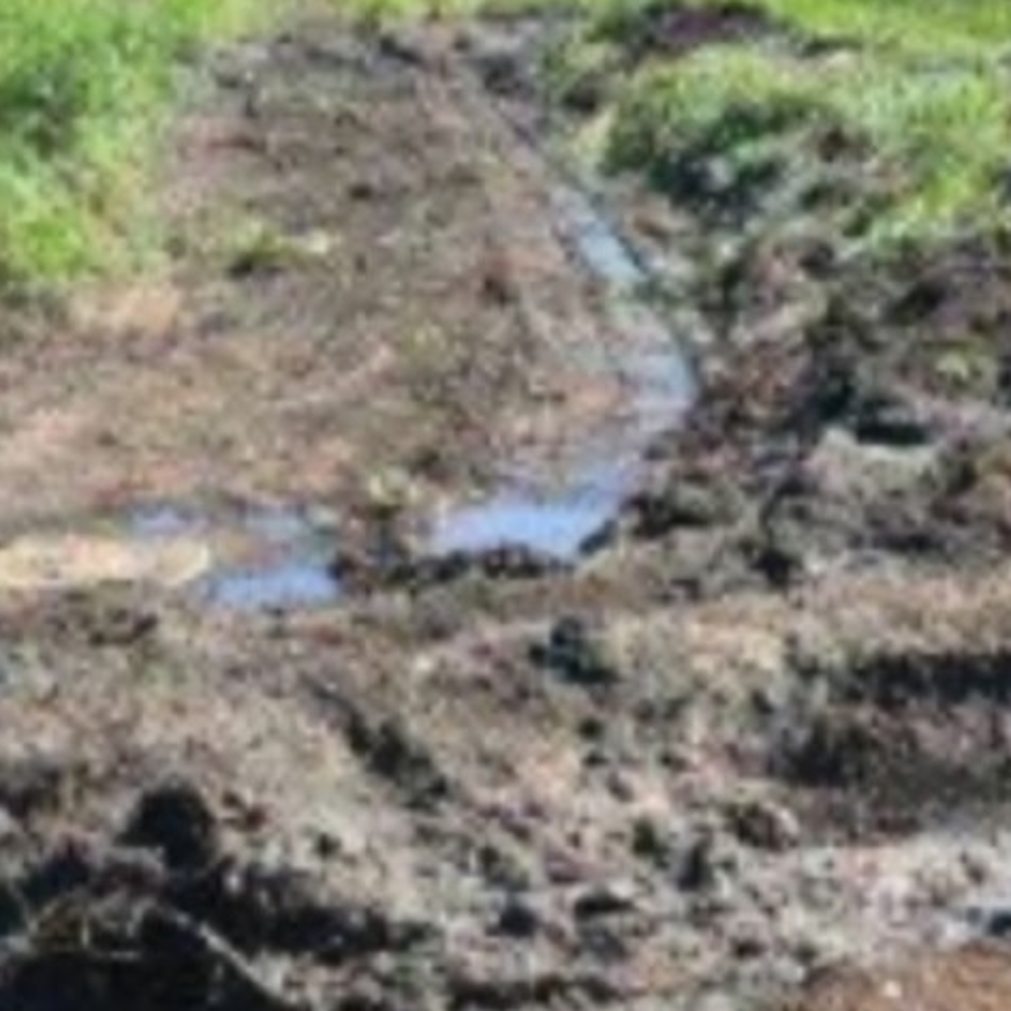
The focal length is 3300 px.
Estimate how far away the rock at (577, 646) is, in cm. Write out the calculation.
Edges: (534, 653), (616, 654)
Actual size ≈ 26.2 cm
Size in the image = √((616 - 534)² + (654 - 653)²) = 82 px
Depth = focal length · actual size / size in the image = 3300 · 26.2 / 82 = 1054.4 cm
